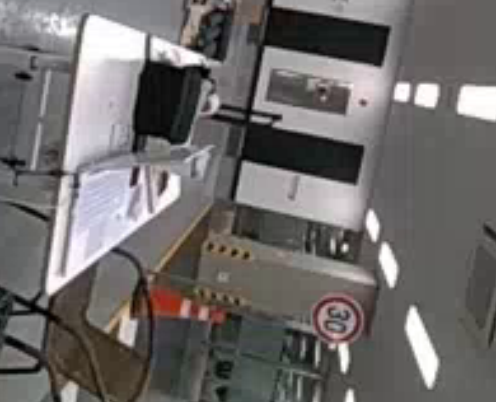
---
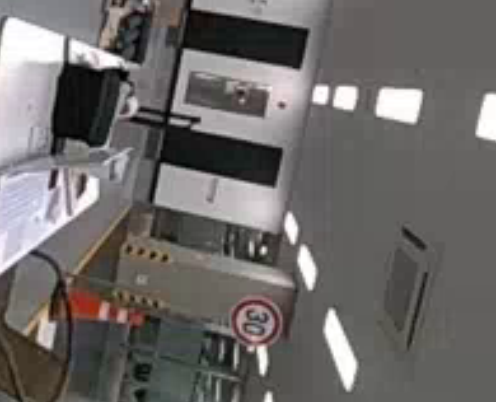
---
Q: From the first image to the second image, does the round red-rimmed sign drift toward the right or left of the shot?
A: left
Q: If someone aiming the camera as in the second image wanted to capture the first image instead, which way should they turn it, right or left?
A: left
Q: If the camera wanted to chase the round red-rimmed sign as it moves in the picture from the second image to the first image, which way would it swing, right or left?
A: right
